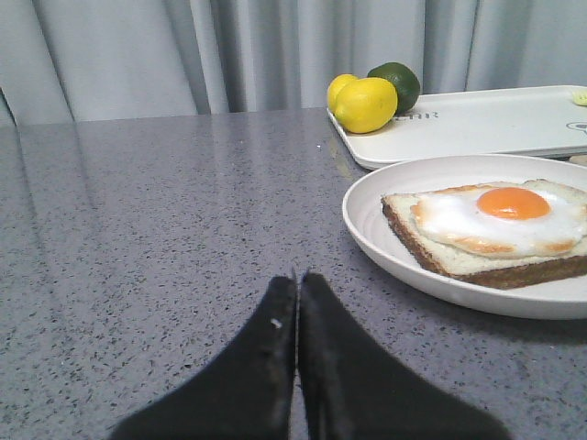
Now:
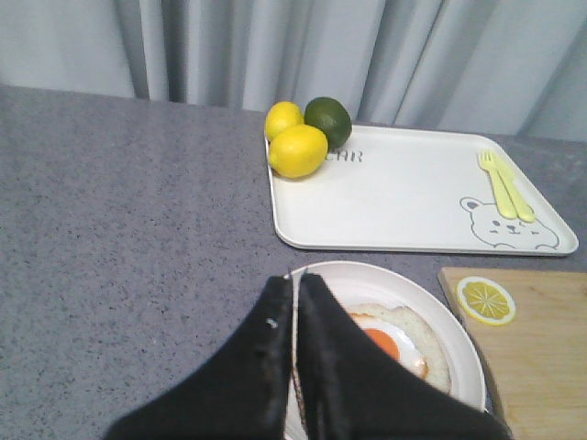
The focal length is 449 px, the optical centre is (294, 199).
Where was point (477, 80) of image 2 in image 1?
[544, 37]
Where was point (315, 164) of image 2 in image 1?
[388, 113]
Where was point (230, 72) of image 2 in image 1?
[285, 79]
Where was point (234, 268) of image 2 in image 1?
[316, 190]
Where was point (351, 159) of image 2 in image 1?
[426, 117]
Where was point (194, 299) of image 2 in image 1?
[275, 213]
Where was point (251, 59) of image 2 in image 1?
[303, 55]
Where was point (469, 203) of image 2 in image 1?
[578, 125]
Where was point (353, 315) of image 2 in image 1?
[473, 189]
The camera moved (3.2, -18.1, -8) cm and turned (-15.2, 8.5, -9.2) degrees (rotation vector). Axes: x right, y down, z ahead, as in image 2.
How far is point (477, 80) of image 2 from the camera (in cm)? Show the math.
Same point in image 1: (544, 37)
Lens distortion: small
Corrected for the turn = (544, 37) rotated by (15.2, -8.5, 9.2) degrees = (521, -54)
Disparity in y = -54 - 80 = -134 px
Pixels from centre = -54 - 199 = -253 px
Depth = (focal length · move down - pixels from centre · move ahead) / disparity = (449 · (-18.1) - (-253) · (-8)) / (-134) = (-8126.9 - 2024) / (-134) = -10150.9 / (-134) = 75.8 cm
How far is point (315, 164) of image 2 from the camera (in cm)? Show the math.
Same point in image 1: (388, 113)
Lens distortion: small
Corrected for the turn = (388, 113) rotated by (15.2, -8.5, 9.2) degrees = (348, -4)
Disparity in y = -4 - 164 = -168 px
Pixels from centre = -4 - 199 = -203 px
Depth = (focal length · move down - pixels from centre · move ahead) / disparity = (449 · (-18.1) - (-203) · (-8)) / (-168) = (-8126.9 - 1624) / (-168) = -9750.9 / (-168) = 58.0 cm
